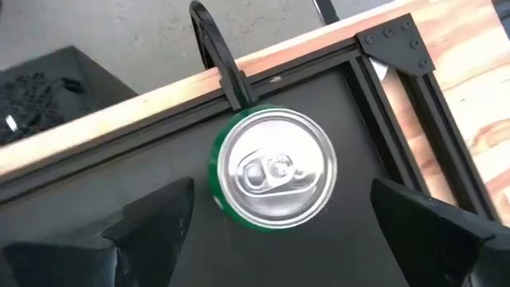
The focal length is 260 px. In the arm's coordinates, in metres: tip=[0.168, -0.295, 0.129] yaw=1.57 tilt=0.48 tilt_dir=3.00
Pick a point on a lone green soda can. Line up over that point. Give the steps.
Lone green soda can: pixel (274, 169)
Where the gripper would land: (280, 188)
Offset right in the picture ≈ -0.003 m
Offset up in the picture ≈ 0.009 m
Picture right, in the arm's axes = (cos(yaw), sin(yaw)) = (cos(1.57), sin(1.57)) = (0.001, 1.000)
Picture up, in the arm's axes = (-sin(yaw), cos(yaw)) = (-1.000, 0.001)
Move = offset right * picture right + offset up * picture up = -0.003 * (0.001, 1.000) + 0.009 * (-1.000, 0.001) = (-0.009, -0.003) m
Target = tip + move = (0.168, -0.295) + (-0.009, -0.003) = (0.159, -0.298) m
Length of the move = sqrt((-0.009)^2 + (-0.003)^2) = 0.009 m
Lined up before the move (within 0.02 m)? 0.009 < 0.02, so yes
